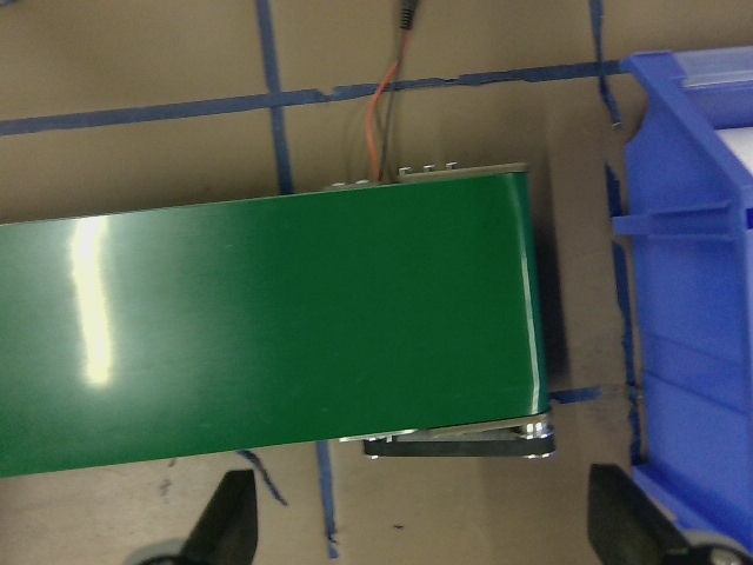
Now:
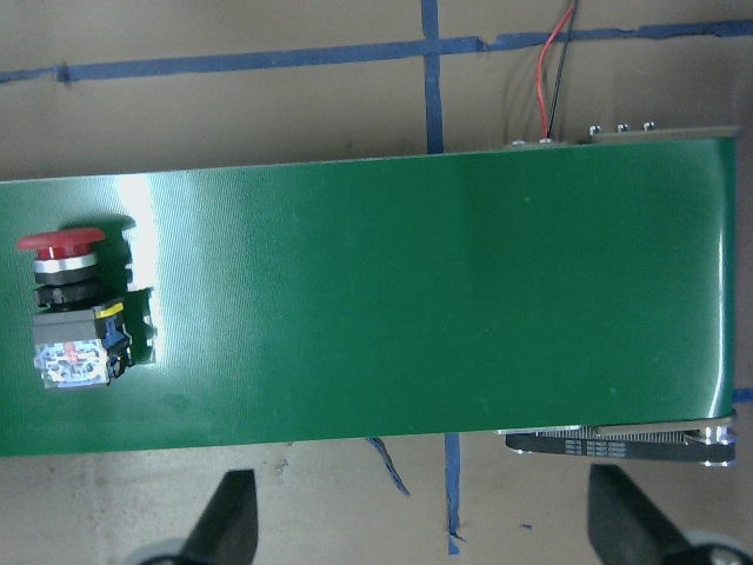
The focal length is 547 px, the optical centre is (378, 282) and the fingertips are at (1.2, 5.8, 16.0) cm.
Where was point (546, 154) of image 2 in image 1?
[358, 194]
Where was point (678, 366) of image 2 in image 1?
[498, 371]
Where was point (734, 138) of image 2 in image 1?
[524, 173]
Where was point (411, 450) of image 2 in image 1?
[286, 462]
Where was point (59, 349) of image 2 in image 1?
out of view
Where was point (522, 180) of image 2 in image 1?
[340, 217]
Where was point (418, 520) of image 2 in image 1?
[298, 528]
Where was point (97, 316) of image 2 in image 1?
out of view
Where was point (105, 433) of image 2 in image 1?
out of view
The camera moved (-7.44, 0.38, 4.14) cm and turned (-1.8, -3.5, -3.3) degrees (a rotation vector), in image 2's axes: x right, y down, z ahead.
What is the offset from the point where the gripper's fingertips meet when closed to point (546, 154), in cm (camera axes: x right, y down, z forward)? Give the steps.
Match in image 1: (358, 194)
Lens distortion: small
With the camera's turn undone = (358, 194) rotated by (1.8, 3.5, 3.3) degrees = (397, 176)
Parallax in x = 397 − 546 = -149 px
Pixels from centre = 397 − 378 = 19 px
Depth = (focal length × move right − pixels from centre × move ahead) / parallax = (547 × (-7.44) − 19 × 4.14) / (-149) = (-4069.68 − 78.66) / (-149) = -4148.34 / (-149) = 27.8 cm
Right of the camera = (x − centre x) × depth / focal length = (546 − 378) × 27.8 / 547 = 8.5 cm
Down from the camera = (y − centre y) × depth / focal length = (154 − 282) × 27.8 / 547 = -6.5 cm
From the fingertips = (right, down, depth) − fingertips = (8.5, -6.5, 27.8) − (1.2, 5.8, 16.0) = (7.3, -12.3, 11.8) cm
Between the fingers? no
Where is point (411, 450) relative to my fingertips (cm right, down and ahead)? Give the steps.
Match in image 1: (286, 462)
Lens distortion: small
With the camera's turn undone = (286, 462) rotated by (1.8, 3.5, 3.3) degrees = (311, 437)
Parallax in x = 311 − 411 = -100 px
Pixels from centre = 311 − 378 = -67 px
Depth = (focal length × move right − pixels from centre × move ahead) / parallax = (547 × (-7.44) − (-67) × 4.14) / (-100) = (-4069.68 − (-277.38)) / (-100) = -3792.3 / (-100) = 37.9 cm
Right of the camera = (x − centre x) × depth / focal length = (411 − 378) × 37.9 / 547 = 2.3 cm
Down from the camera = (y − centre y) × depth / focal length = (450 − 282) × 37.9 / 547 = 11.6 cm
From the fingertips = (right, down, depth) − fingertips = (2.3, 11.6, 37.9) − (1.2, 5.8, 16.0) = (1.1, 5.8, 21.9) cm
Between the fingers? no
